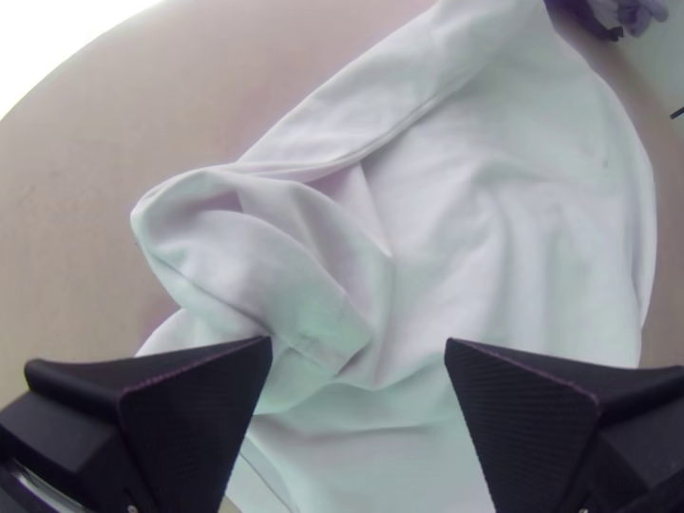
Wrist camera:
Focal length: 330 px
Where along the depth axis is the point at 601,132, counting from the camera (millimetres)? Answer: 232
Where along the depth axis is the point at 167,157, counting from the camera (millimetres)? Answer: 193
Where along the depth axis is the point at 401,206, counting from the camera (millimetres)? Answer: 193
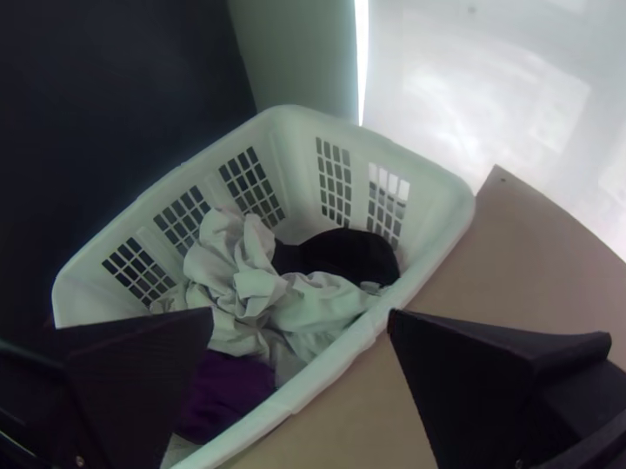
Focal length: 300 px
Where along the depth axis is the point at 162,405, counting from the camera (millimetres)? Answer: 65
Where along the depth axis is the point at 442,17, counting from the camera (millimetres)? Answer: 419
Where along the depth axis is the point at 102,127, counting from the camera (millimetres)? Answer: 730
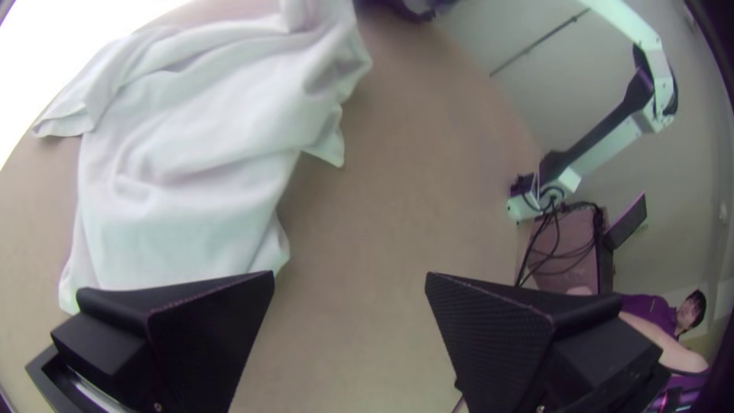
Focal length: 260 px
Where along the depth axis is the point at 196,390, counting from the camera (millimetres)? Answer: 50
Where along the depth axis is the point at 503,43, counting from the camera (millimetres)? Answer: 1037
Where along the depth axis is the point at 362,162, counting from the camera (millimetres)? Answer: 321
